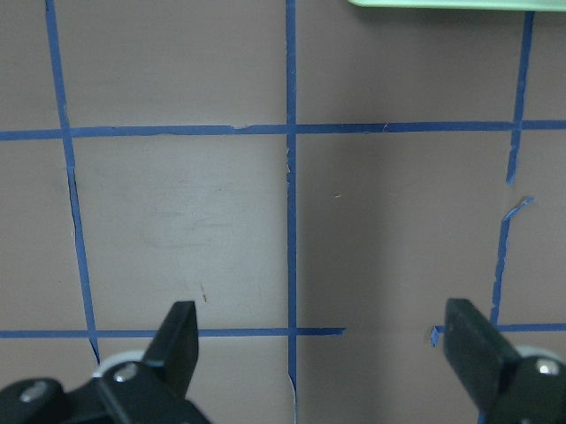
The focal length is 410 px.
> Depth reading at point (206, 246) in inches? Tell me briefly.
Its depth is about 18.2 inches.
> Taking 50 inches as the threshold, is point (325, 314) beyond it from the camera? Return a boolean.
False
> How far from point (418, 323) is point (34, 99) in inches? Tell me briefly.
approx 19.2 inches
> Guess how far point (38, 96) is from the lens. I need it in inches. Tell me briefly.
About 16.7 inches from the camera.
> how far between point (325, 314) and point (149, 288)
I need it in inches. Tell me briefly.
I get 8.1 inches.
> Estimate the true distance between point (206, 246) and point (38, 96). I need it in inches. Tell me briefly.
Somewhere around 9.2 inches.
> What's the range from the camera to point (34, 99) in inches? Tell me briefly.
Roughly 16.8 inches from the viewpoint.
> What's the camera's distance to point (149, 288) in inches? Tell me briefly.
Its depth is about 18.7 inches.
